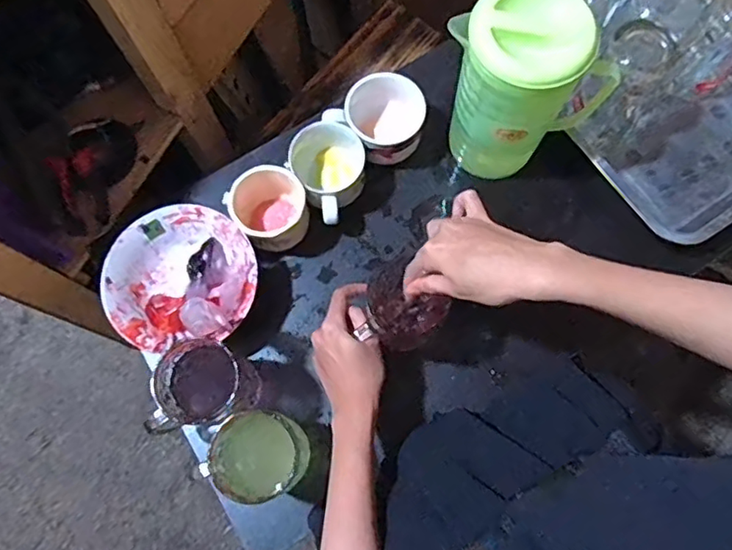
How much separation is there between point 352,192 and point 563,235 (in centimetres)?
25.7

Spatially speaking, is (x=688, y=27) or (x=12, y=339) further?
(x=12, y=339)

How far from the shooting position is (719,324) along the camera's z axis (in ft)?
1.264

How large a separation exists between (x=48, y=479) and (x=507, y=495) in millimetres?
1247

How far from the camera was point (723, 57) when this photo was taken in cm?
64.0

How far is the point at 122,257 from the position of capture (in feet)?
2.002

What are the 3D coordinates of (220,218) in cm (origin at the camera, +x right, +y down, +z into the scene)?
(-15.4, -6.0, 61.6)

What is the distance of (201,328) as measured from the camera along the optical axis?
0.504m

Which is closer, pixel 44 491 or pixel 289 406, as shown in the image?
pixel 289 406

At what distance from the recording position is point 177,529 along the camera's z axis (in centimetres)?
125.9

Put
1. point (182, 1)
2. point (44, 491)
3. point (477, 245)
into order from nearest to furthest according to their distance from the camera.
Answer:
1. point (477, 245)
2. point (182, 1)
3. point (44, 491)

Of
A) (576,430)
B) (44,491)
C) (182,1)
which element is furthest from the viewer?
(44,491)

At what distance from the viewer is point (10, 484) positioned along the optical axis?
128.7 cm

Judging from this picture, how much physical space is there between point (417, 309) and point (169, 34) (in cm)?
42.0

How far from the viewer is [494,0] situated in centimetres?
50.5

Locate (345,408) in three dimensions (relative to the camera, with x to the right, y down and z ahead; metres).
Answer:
(-0.019, 0.118, 0.513)

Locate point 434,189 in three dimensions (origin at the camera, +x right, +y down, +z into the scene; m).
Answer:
(0.080, -0.100, 0.678)

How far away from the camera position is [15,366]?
53.11 inches

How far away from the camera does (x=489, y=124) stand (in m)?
0.572

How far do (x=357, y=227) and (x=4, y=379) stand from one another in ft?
3.637

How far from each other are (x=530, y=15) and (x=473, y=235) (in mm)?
206

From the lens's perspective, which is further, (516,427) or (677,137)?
(677,137)

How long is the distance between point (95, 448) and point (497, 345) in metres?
1.072
